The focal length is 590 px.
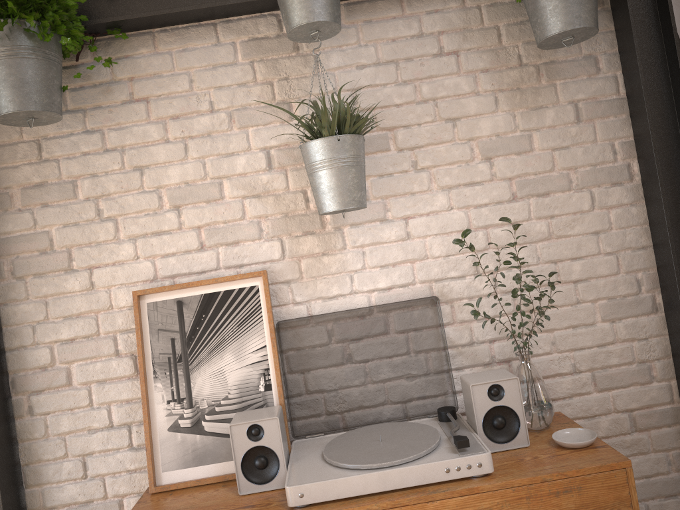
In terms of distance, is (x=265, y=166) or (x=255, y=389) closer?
(x=255, y=389)

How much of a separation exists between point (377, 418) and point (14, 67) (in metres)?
1.44

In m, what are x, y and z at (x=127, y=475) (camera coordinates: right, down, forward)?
(-0.66, 0.76, 1.81)

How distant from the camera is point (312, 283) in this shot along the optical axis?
185 cm

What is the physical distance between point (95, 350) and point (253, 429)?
608mm

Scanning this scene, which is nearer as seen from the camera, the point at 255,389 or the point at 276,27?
the point at 255,389

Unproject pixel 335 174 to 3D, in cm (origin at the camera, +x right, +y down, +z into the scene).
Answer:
(-1, -15, 161)

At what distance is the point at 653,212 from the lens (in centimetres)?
185

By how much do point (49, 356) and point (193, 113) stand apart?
88 centimetres

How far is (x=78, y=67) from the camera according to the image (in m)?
1.86

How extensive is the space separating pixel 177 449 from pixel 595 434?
1157 millimetres

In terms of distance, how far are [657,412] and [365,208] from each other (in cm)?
113

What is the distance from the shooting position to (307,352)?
1.82m

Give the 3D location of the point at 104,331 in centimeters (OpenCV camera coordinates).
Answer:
(-73, 31, 183)

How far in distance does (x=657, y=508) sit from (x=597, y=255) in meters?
0.81

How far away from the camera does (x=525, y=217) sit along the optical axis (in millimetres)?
1875

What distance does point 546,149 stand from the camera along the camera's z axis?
1.88 m

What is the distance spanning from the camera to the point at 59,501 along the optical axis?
181 centimetres

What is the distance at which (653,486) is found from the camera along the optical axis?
185cm

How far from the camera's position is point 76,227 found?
184 centimetres

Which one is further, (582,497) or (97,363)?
(97,363)

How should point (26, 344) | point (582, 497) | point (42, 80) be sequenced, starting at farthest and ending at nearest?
1. point (26, 344)
2. point (42, 80)
3. point (582, 497)

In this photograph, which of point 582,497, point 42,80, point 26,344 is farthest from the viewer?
point 26,344
